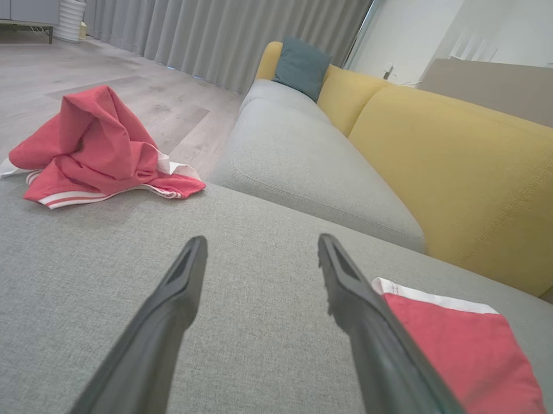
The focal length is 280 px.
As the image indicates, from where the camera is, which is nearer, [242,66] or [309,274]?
[309,274]

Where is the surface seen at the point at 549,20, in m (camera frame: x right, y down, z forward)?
(1.282, -0.879, 1.327)

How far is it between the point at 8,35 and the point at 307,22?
281.9 cm

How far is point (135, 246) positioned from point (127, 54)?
360.9 centimetres

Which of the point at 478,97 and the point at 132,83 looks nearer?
the point at 478,97

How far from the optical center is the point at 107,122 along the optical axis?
0.273 meters

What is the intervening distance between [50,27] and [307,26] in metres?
2.530

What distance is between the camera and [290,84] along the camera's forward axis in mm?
2569

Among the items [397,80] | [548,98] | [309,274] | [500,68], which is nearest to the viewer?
[309,274]

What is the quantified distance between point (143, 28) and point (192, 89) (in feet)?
4.059

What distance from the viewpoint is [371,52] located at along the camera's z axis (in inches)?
105.96

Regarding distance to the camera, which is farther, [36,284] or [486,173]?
[486,173]

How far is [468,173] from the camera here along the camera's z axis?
74.0cm

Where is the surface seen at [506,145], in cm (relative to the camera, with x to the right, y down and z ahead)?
(54.0, -14.6, 68.1)

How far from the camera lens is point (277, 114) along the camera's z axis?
1184 mm

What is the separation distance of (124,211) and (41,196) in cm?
7.6

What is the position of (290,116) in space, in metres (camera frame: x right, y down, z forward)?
(0.057, -0.390, 1.235)

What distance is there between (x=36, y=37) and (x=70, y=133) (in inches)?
120.75

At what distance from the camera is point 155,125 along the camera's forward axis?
1.574 meters

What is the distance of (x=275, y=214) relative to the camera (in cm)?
43.0

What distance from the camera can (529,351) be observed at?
35.5 cm

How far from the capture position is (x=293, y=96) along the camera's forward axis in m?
2.053

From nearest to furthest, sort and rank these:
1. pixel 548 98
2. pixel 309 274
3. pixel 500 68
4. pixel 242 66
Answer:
1. pixel 309 274
2. pixel 548 98
3. pixel 500 68
4. pixel 242 66
